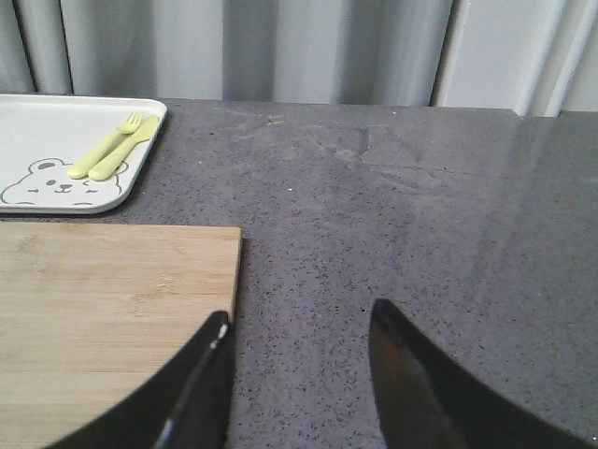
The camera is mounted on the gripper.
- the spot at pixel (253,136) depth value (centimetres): 60.3
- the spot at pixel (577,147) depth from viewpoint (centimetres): 61.4
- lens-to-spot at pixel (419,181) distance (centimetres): 52.5
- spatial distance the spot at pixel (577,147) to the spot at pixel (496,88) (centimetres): 14.6
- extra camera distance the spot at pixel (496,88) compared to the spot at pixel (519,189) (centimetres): 17.2
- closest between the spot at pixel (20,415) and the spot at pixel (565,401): spot at pixel (20,415)
